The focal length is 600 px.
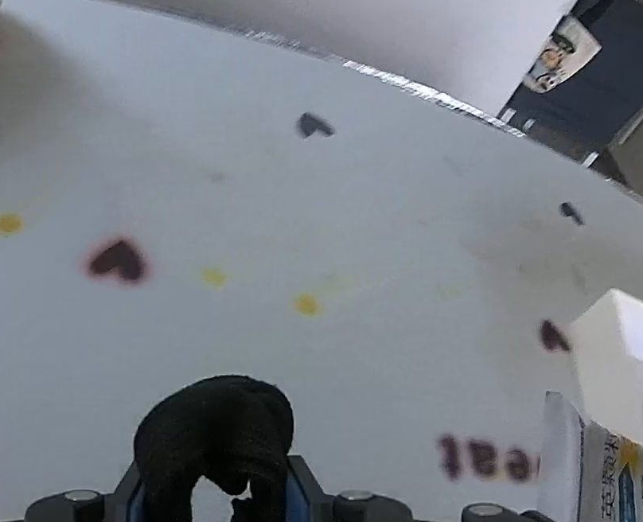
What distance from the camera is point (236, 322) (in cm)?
28.9

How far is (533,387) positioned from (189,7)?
1152 mm

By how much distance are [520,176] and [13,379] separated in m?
0.441

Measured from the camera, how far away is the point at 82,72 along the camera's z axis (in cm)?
36.7

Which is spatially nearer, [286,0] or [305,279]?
[305,279]

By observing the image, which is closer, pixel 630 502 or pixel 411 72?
pixel 630 502

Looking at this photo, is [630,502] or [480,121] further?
[480,121]

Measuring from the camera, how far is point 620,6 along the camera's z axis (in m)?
1.246

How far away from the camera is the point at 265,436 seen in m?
0.131

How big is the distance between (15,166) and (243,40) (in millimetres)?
242

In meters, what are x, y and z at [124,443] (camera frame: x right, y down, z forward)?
(-0.080, 0.075, 0.227)

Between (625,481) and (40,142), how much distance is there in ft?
1.101

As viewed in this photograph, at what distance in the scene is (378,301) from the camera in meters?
0.339

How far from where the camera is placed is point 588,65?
1379 mm

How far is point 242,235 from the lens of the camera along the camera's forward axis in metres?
0.328

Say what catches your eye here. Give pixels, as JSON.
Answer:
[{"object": "black scrunchie", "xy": [214, 469]}]

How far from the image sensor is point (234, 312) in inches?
11.52

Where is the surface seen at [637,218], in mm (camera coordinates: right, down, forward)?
(346, -55, 583)
